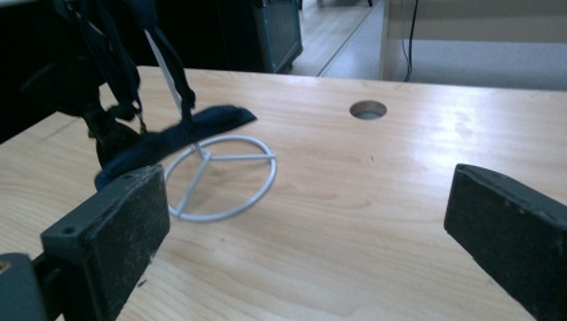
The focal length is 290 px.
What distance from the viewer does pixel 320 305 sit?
8.50 inches

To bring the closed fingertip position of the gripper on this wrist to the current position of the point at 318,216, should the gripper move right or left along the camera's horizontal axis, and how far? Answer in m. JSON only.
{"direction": "right", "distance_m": 0.025}

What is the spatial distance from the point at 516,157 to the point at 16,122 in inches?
51.80

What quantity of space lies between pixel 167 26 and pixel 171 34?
4.0cm

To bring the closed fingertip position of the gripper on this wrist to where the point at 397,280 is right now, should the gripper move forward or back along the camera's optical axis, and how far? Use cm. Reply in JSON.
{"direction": "forward", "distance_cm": 10.9}

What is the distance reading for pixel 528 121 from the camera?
33.3cm

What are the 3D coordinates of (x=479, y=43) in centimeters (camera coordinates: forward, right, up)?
(193.9, 132.1, 78.5)

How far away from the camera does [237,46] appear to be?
146.3cm

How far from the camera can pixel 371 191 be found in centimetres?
28.9

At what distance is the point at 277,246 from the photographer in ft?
0.846

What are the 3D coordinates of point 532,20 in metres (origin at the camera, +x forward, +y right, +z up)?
(1.124, 0.972, 0.542)

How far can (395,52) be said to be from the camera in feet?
5.373

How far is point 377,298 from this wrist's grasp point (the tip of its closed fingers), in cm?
15.2

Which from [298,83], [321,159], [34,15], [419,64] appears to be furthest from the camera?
[419,64]

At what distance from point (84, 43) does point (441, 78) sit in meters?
1.882

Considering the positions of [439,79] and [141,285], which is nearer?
[141,285]

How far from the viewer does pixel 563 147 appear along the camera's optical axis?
0.295 meters

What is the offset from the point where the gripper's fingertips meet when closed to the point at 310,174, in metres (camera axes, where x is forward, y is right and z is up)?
(0.207, 0.022, -0.009)

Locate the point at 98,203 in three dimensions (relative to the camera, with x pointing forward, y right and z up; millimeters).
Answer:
(68, -43, -10)

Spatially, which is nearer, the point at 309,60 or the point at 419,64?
the point at 419,64

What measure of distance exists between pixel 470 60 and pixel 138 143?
83.11 inches

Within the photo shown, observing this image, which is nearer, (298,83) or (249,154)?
(249,154)

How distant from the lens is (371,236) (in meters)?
0.253

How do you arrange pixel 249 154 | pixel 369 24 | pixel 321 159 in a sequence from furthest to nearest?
pixel 369 24, pixel 249 154, pixel 321 159

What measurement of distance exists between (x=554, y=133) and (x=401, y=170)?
0.570 feet

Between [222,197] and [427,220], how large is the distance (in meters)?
0.201

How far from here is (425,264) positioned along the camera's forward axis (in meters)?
0.227
